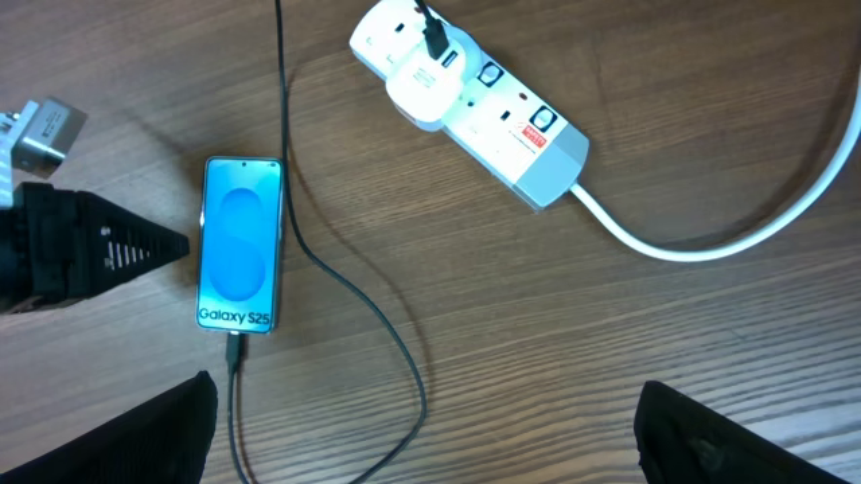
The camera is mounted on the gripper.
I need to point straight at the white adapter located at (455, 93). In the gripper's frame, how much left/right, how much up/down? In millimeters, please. Move the gripper 19 millimeters right and 38 millimeters up.
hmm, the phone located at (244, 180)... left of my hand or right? Going by the photo, left.
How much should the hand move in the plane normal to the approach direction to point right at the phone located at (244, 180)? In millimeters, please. Aligning the claw with the phone located at (244, 180) in the gripper's frame takes 154 millimeters left and 34 millimeters down.
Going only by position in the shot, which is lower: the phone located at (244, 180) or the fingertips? The fingertips are lower in the shot.
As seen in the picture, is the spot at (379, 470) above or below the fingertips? The spot at (379, 470) appears below the fingertips in the picture.
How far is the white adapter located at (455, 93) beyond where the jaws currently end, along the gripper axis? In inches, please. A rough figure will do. That'd be 10 inches.
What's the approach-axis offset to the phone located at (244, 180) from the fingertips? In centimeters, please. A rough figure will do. About 28 centimeters.
